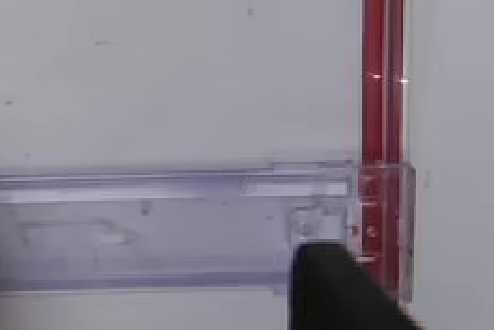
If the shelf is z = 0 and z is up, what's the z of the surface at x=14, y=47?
About 0.0 centimetres
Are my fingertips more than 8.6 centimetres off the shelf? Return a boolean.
True
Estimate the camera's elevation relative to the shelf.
About 26.0 centimetres
